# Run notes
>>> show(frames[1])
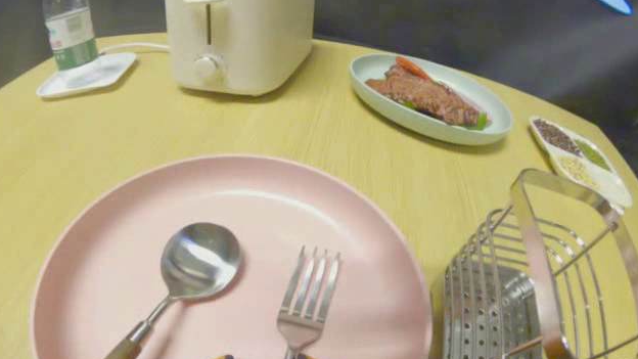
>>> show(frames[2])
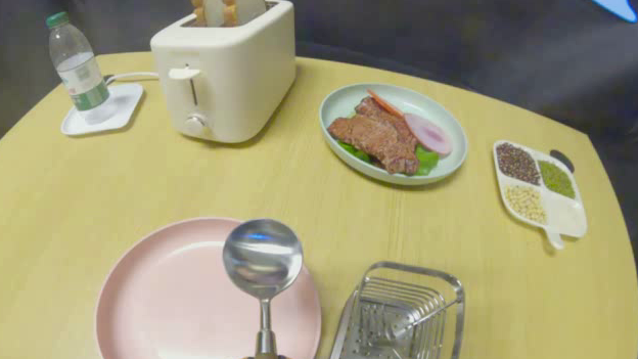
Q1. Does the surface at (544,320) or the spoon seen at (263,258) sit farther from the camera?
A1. the surface at (544,320)

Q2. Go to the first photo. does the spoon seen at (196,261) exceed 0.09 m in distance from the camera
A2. yes

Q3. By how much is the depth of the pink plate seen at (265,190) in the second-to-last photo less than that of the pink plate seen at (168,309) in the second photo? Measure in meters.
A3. 0.042 m

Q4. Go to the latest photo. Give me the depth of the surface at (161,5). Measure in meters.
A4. about 0.628 m

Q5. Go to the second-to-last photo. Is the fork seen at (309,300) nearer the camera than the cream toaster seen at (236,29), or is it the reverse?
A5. the fork

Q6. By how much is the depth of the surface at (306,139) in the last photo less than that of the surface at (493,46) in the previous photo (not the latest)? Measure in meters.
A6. 0.110 m

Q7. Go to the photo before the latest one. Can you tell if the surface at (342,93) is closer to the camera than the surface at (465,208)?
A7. no

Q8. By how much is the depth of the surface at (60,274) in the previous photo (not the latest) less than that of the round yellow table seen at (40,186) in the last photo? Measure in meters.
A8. 0.226 m

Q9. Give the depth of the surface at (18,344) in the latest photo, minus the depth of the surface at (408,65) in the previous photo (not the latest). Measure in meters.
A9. -0.183 m

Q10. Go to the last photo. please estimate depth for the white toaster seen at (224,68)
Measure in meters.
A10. about 0.328 m

